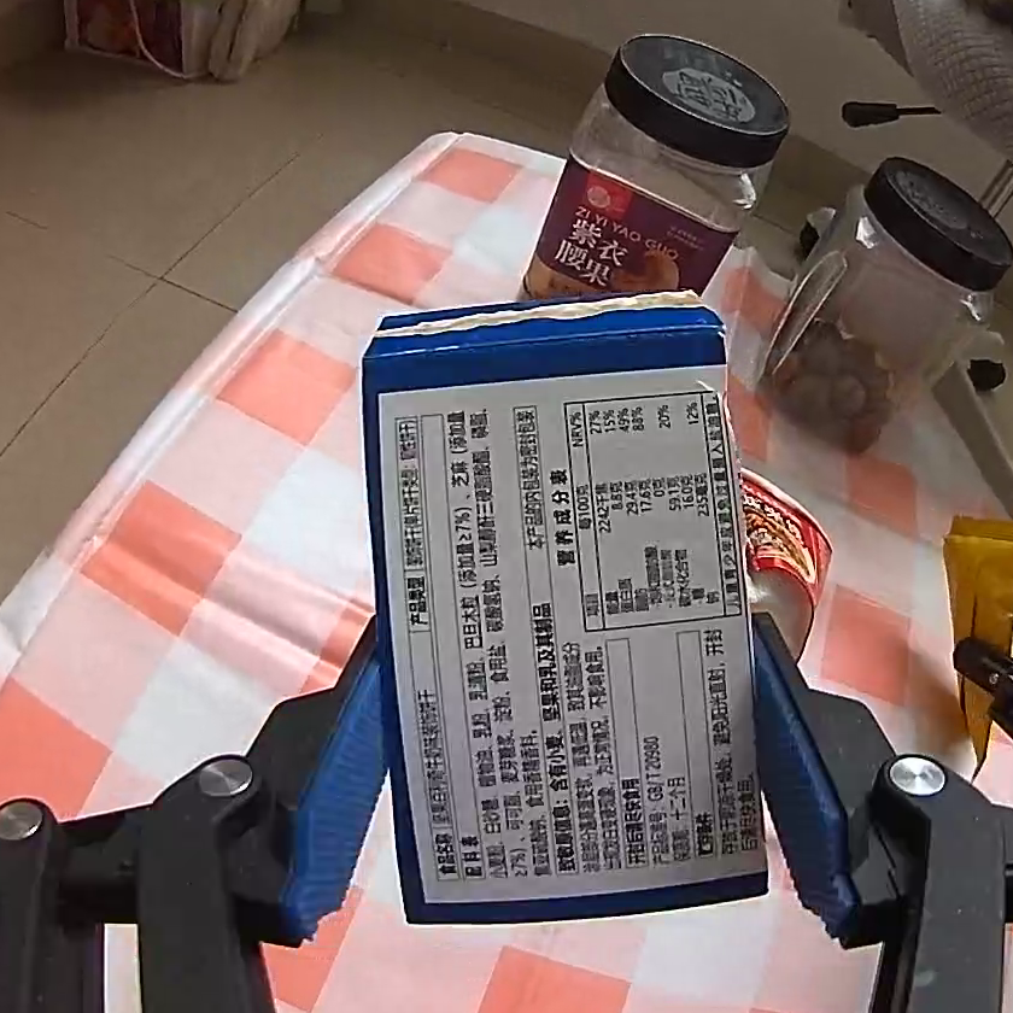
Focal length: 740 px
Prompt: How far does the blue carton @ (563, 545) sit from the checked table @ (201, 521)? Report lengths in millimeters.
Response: The Euclidean distance from the checked table @ (201, 521) to the blue carton @ (563, 545) measures 257 mm.

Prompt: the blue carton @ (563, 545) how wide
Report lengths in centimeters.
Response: Width-wise, the blue carton @ (563, 545) comes in at 5.5 cm.

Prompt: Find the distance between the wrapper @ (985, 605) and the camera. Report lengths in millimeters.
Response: From the viewpoint of this photo, the wrapper @ (985, 605) is 320 mm away.

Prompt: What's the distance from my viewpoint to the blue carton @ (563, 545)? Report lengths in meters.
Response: The blue carton @ (563, 545) is at a depth of 0.107 m.

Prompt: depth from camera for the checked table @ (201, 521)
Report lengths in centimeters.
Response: The checked table @ (201, 521) is at a depth of 30.3 cm.

